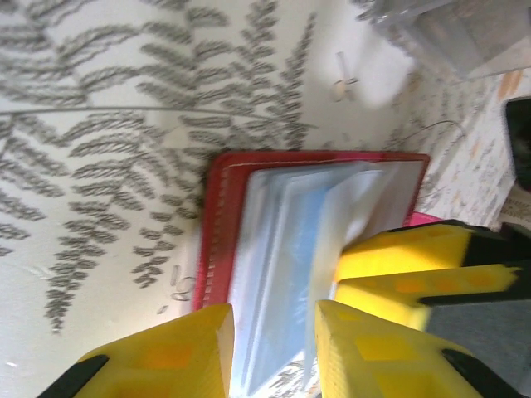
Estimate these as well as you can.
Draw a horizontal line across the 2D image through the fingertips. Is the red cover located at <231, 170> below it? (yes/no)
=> no
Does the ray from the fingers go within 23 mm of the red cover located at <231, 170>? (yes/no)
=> no
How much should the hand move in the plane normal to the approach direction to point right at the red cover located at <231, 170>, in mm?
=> left 13 mm and up 38 mm
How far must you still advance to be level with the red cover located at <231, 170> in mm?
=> 19 mm
